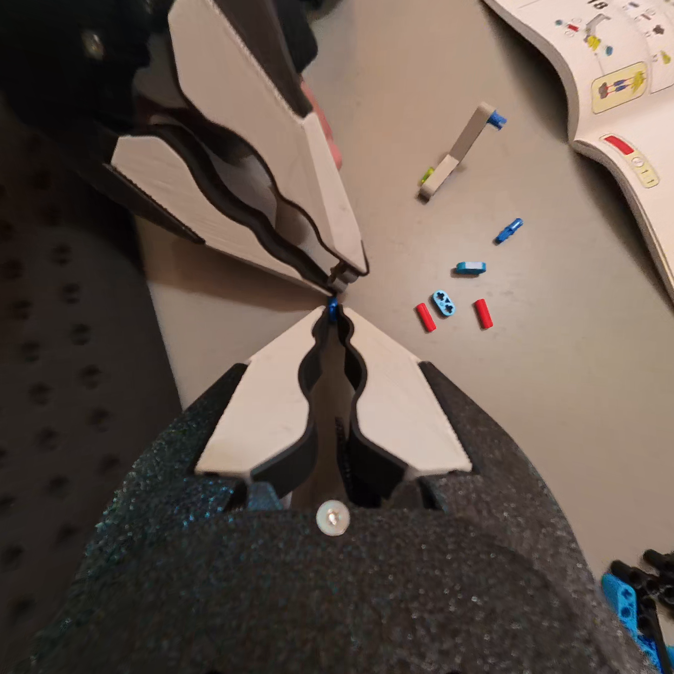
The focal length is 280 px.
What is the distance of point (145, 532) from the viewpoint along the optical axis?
53mm

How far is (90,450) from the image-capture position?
127 mm

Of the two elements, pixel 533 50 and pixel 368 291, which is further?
pixel 533 50

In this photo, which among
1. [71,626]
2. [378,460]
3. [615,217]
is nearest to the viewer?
[71,626]

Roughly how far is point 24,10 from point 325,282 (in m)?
0.120

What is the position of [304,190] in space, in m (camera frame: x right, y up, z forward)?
(-0.012, 0.054, 0.105)

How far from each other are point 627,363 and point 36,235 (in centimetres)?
31.2

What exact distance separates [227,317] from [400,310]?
0.314 ft

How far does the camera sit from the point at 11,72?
0.289ft

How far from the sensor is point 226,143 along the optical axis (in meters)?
0.142

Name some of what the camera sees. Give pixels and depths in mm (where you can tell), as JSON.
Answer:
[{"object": "grey beam", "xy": [457, 151], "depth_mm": 158}, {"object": "small blue pin", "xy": [332, 309]}, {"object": "blue link", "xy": [470, 268], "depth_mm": 151}]

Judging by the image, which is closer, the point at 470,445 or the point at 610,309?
the point at 470,445

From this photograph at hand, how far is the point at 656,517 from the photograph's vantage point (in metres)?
0.139

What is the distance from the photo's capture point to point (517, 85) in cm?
17.6

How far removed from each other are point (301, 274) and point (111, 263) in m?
0.101

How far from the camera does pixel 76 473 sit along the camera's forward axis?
12.5cm

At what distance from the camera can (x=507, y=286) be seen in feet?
0.517

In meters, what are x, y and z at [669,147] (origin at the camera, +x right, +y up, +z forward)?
(0.180, 0.103, 0.153)
